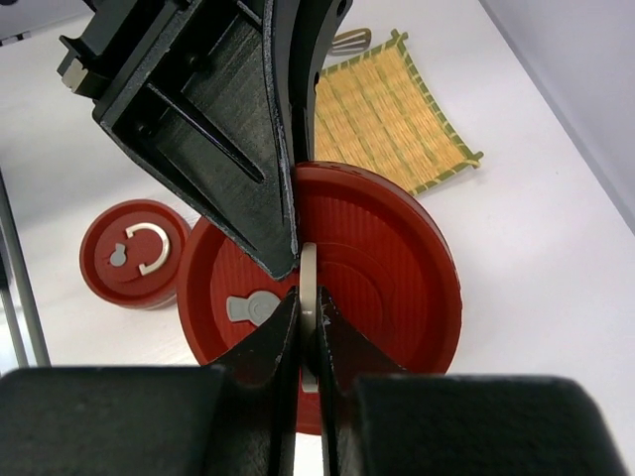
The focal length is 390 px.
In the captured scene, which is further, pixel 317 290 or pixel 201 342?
pixel 201 342

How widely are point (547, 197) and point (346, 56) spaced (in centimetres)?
32.4

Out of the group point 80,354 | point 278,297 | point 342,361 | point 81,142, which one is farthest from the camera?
point 81,142

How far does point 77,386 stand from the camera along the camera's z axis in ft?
0.109

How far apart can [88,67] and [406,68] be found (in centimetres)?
48.0

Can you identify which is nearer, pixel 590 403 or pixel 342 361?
pixel 590 403

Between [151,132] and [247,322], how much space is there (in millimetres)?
84

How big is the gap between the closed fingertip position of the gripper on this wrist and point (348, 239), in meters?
0.026

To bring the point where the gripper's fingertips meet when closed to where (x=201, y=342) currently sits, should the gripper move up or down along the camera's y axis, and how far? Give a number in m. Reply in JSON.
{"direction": "down", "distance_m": 0.023}

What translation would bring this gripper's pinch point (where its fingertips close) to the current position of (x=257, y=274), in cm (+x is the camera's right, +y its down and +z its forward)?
(-2.1, -0.7, 1.2)

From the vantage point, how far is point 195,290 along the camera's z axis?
163 millimetres

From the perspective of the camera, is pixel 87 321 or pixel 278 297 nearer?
pixel 278 297

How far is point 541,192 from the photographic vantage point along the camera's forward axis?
49.4cm

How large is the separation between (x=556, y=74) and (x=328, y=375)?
59.8 cm

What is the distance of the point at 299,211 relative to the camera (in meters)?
0.153

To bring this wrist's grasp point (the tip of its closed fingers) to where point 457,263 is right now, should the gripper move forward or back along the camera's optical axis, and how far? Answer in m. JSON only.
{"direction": "forward", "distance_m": 0.319}

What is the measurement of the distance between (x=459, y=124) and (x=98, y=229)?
0.458 m

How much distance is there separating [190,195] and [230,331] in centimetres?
6.3

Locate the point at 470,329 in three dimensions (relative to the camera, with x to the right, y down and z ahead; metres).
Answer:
(0.178, 0.103, 0.449)

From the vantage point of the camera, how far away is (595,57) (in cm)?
45.4

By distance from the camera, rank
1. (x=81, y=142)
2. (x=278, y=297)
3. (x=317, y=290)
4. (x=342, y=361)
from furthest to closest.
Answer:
(x=81, y=142) → (x=278, y=297) → (x=317, y=290) → (x=342, y=361)

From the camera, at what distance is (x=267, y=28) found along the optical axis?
119 millimetres

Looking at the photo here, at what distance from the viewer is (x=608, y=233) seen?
481mm

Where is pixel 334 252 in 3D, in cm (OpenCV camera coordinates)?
(0.7, 0.4, 15.4)

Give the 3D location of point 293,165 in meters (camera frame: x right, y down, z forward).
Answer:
(-0.009, -0.027, 0.140)

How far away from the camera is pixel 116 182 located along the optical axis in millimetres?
487

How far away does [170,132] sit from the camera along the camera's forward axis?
0.465ft
